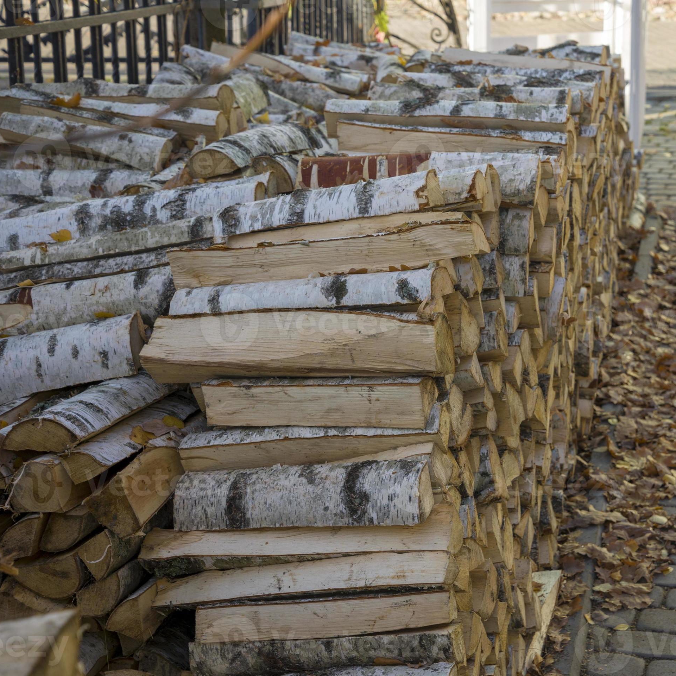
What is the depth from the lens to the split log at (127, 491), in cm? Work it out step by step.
Edges: (98, 521), (178, 452)
Actual span across the line of sight ~ 27.9 cm
Span in the image = sqrt((178 - 98)**2 + (521 - 452)**2) = 106 px
Focal length ~ 910 px
Depth = focal length * actual span / span in the image = 910 * 27.9 / 106 = 239.5 cm
